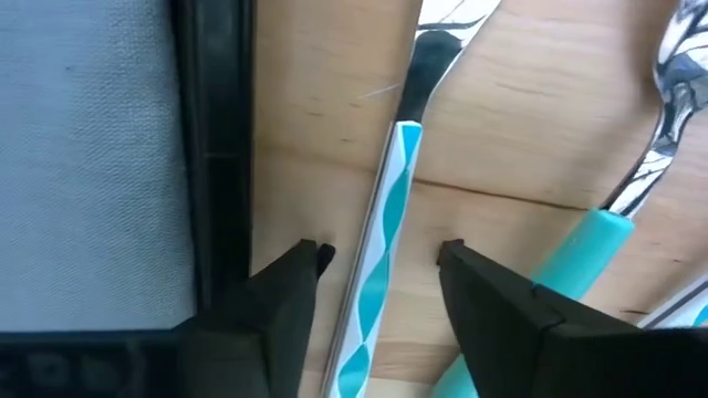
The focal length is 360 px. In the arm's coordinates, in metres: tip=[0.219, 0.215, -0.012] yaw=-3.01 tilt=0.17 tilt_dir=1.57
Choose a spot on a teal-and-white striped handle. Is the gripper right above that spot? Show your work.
Teal-and-white striped handle: at (389, 210)
Going straight down, the gripper lands at: (386, 259)
Error right in the picture ≈ 0.000 m
Error up in the picture ≈ 0.020 m
Picture right, in the arm's axes = (cos(yaw), sin(yaw)) = (cos(-3.01), sin(-3.01)) = (-0.991, -0.131)
Picture up, in the arm's axes = (-sin(yaw), cos(yaw)) = (0.131, -0.991)
Move = error right · picture right + error up · picture up = 0.000 · (-0.991, -0.131) + 0.020 · (0.131, -0.991) = (0.003, -0.020) m
Target = tip + move = (0.219, 0.215) + (0.003, -0.020) = (0.222, 0.195) m
Length of the move = √(0.003² + (-0.020)²) = 0.02022 m
Lined up (within 0.02 m)? 0.02022 ≥ 0.02, so no
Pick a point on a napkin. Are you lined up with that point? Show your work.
Napkin: at (89, 155)
Going straight down, the gripper lands at: (386, 259)
Error right in the picture ≈ -0.070 m
Error up in the picture ≈ 0.038 m
Picture right, in the arm's axes = (cos(yaw), sin(yaw)) = (cos(-3.01), sin(-3.01)) = (-0.991, -0.131)
Picture up, in the arm's axes = (-sin(yaw), cos(yaw)) = (0.131, -0.991)
Move = error right · picture right + error up · picture up = -0.070 · (-0.991, -0.131) + 0.038 · (0.131, -0.991) = (0.074, -0.028) m
Target = tip + move = (0.219, 0.215) + (0.074, -0.028) = (0.293, 0.187) m
Length of the move = √(0.074² + (-0.028)²) = 0.079 m
Lined up (within 0.02 m)? 0.079 ≥ 0.02, so no
